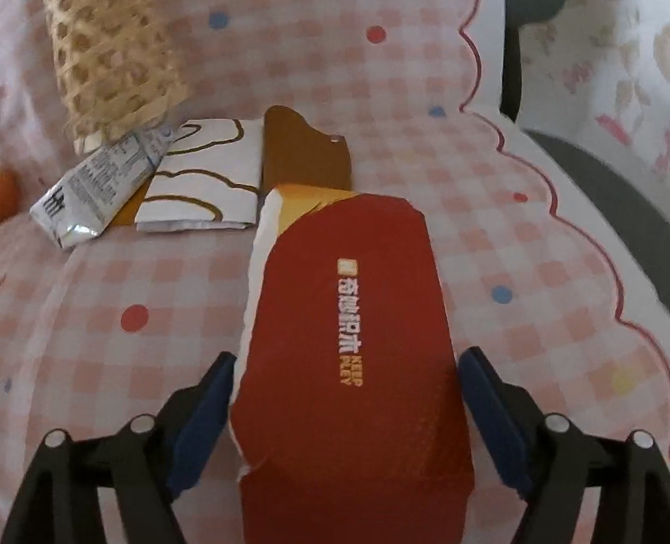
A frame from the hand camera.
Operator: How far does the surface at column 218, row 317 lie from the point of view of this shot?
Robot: 13.1 centimeters
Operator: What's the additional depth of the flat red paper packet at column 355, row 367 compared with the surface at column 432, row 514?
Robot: 2.9 centimeters
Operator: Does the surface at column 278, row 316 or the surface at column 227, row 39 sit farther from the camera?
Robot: the surface at column 227, row 39
